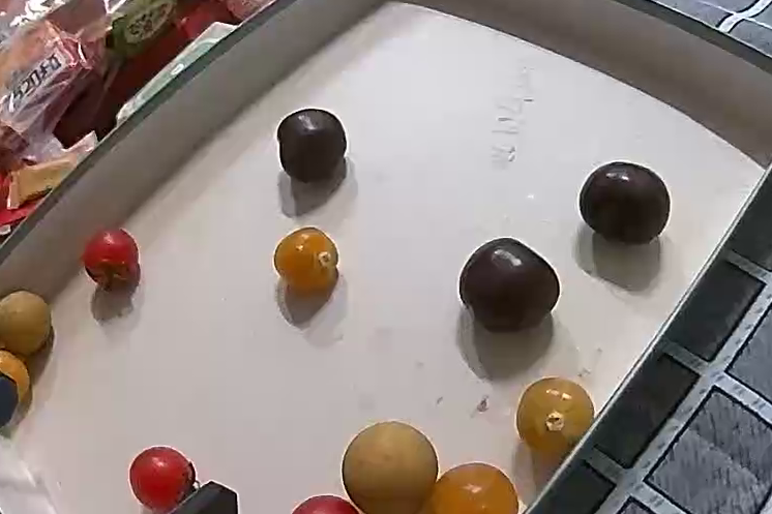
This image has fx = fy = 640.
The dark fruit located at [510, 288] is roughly 1.1 inches across.
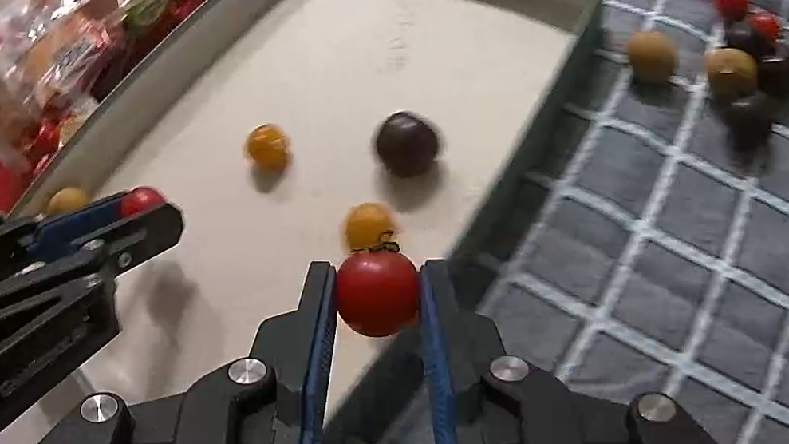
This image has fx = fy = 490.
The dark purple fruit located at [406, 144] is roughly 1.0 inches across.
